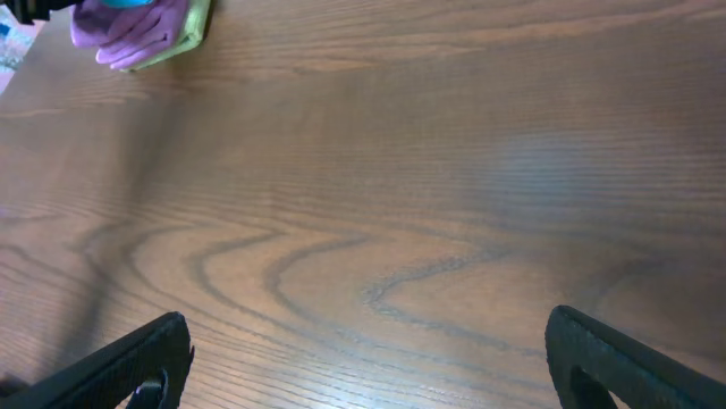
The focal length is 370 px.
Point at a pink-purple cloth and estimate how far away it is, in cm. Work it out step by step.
Location: (132, 33)
Opposite edges: (72, 34), (178, 34)
Size in pixels = 178 − 72 = 106 px
Physical size ≈ 14.2 cm
Depth = focal length × physical size / size in pixels = 370 × 14.2 / 106 = 49.6 cm
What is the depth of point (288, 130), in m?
0.38
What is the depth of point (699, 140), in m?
0.23
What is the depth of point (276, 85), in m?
0.41
